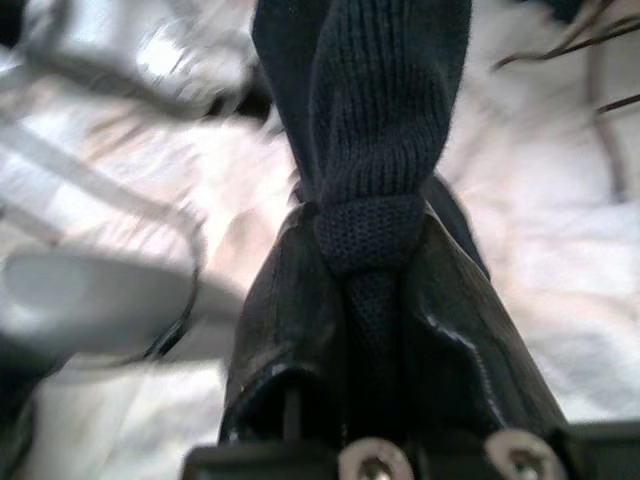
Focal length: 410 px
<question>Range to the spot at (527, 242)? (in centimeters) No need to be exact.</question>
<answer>Roughly 95 centimeters</answer>
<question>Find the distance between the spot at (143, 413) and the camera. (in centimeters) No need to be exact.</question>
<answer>Roughly 94 centimeters</answer>
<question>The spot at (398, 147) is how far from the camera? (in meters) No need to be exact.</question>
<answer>Roughly 0.06 meters</answer>
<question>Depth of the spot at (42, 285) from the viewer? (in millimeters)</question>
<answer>Roughly 286 millimeters</answer>
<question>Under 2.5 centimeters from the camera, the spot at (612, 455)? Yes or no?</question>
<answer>No</answer>
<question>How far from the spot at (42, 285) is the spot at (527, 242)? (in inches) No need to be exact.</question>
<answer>Roughly 38 inches</answer>
